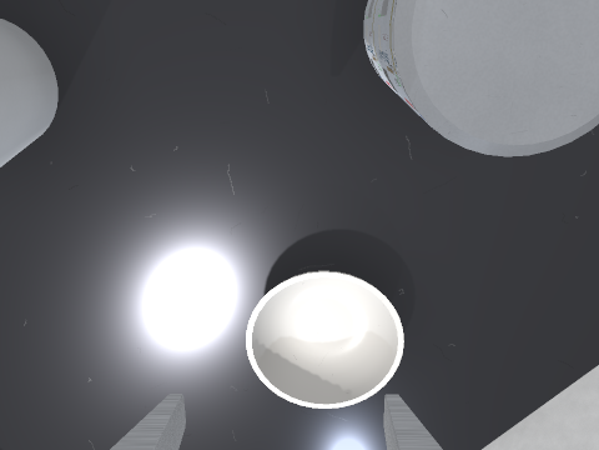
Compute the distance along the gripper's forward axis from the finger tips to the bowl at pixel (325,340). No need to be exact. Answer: 0.14 meters
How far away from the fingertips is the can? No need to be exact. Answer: 0.11 meters
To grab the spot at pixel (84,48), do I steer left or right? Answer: left
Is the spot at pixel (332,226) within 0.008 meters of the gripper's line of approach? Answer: no
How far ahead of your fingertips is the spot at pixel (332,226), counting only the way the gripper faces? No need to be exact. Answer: 0.14 meters
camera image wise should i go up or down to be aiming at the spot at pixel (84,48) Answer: up
